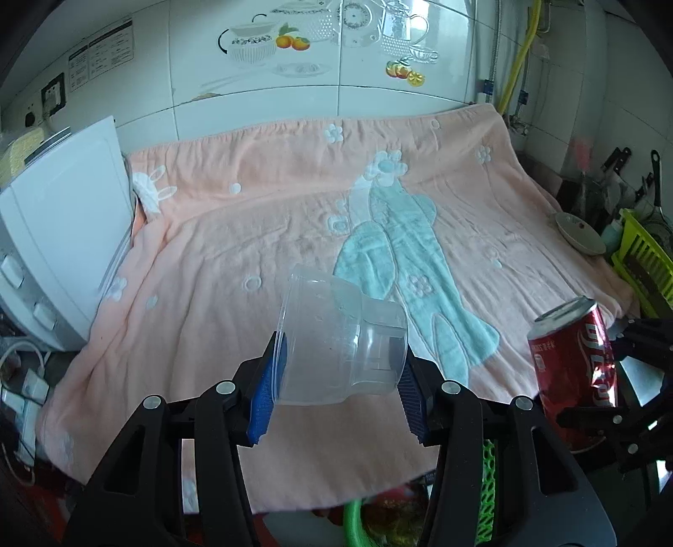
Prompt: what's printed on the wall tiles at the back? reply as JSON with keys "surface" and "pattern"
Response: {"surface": "wall tiles", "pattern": "cups, pots and fruit"}

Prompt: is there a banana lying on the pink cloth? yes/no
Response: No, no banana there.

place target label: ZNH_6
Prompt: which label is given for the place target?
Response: ZNH_6

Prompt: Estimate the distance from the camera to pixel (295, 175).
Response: approx. 48.3 centimetres

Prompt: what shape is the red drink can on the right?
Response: Cylindrical

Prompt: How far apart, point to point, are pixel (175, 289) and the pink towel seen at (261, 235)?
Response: approx. 16.2 centimetres

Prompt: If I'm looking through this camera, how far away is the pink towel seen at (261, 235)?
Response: approx. 40.4 centimetres

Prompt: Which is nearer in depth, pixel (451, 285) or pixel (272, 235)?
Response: pixel (451, 285)

